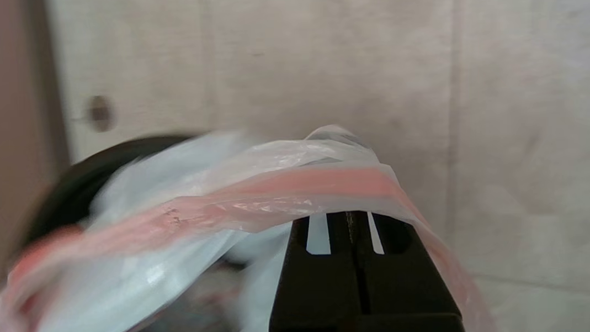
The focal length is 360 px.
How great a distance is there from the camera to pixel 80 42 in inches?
22.13

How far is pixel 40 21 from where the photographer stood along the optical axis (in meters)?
0.572

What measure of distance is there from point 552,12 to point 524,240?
221 mm

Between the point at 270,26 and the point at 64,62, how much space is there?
1.293 ft

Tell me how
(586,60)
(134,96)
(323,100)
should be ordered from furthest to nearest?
(134,96), (323,100), (586,60)

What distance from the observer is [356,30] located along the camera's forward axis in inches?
14.25

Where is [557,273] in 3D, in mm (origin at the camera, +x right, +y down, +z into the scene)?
(267, 109, 349)

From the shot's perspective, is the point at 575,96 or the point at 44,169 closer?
the point at 575,96

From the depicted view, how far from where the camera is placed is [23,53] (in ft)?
1.835

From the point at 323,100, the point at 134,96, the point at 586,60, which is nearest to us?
the point at 586,60

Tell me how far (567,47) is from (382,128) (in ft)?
0.588

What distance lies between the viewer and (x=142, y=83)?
517 millimetres

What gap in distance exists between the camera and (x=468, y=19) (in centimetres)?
31.1

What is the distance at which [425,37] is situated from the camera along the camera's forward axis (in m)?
0.333

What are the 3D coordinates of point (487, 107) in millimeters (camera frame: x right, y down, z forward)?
(187, -57, 335)

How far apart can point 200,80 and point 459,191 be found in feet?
1.134

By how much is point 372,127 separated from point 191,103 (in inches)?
9.69

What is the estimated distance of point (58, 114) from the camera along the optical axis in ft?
1.994

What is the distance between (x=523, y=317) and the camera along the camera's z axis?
14.52 inches

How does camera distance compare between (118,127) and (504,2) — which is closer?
(504,2)

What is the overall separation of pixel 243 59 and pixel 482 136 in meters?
0.285

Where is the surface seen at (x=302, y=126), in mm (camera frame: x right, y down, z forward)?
(8, -47, 422)

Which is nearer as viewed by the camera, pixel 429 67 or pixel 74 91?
pixel 429 67
